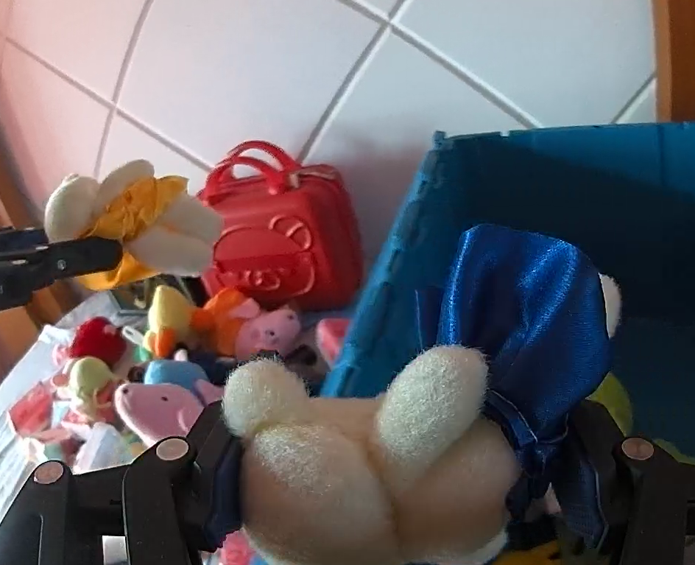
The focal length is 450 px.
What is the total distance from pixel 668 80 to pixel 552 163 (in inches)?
10.73

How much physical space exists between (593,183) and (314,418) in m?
0.53

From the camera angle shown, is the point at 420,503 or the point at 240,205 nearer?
the point at 420,503

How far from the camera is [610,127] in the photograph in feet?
1.49

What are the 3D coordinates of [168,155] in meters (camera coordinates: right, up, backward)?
(-0.382, 0.257, -0.879)

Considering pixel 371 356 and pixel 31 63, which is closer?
pixel 371 356

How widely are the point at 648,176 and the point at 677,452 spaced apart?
0.34 m

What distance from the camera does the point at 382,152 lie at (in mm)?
793

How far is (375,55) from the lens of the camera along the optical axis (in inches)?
27.13

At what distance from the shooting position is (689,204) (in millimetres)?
461

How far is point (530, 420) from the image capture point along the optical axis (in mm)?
86

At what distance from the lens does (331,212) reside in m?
0.71

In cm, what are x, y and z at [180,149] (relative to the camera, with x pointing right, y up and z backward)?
(-35.2, 26.3, -86.6)

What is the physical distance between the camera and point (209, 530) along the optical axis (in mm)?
69

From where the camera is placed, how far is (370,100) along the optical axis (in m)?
0.74

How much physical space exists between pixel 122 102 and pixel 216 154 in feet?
0.81

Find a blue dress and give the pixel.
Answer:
(535, 320)

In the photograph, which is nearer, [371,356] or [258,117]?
[371,356]
